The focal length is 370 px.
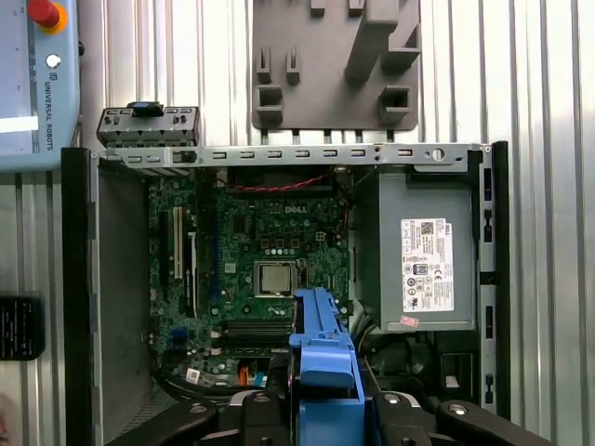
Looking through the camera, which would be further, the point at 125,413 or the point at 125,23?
the point at 125,23

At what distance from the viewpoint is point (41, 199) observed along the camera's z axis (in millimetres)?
466

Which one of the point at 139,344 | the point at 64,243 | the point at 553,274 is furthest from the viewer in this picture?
the point at 553,274

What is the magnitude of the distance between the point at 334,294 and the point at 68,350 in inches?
10.84

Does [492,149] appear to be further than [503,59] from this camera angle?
No

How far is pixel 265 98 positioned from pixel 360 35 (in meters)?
0.13

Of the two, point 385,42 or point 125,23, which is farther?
point 125,23

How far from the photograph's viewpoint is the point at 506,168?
0.29 metres

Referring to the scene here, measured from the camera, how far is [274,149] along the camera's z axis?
11.46 inches

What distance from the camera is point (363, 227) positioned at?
1.276ft

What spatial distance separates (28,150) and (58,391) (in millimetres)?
305

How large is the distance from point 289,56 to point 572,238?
42.2cm

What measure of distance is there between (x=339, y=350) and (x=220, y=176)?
0.33 metres

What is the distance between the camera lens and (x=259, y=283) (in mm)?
442

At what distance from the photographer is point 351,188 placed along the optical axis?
0.45 m

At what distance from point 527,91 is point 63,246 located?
0.55m

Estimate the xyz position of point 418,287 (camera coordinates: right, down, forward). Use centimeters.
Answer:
(10.1, 5.0, 30.5)

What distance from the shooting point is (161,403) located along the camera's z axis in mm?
425

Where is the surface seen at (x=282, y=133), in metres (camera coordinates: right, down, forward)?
(-0.020, -0.118, 0.462)

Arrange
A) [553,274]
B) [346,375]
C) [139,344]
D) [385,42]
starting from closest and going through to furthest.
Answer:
[346,375]
[385,42]
[139,344]
[553,274]

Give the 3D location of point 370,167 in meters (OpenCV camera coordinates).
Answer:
(0.066, -0.054, 0.334)

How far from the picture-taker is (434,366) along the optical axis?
0.45 meters

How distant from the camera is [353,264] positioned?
450mm
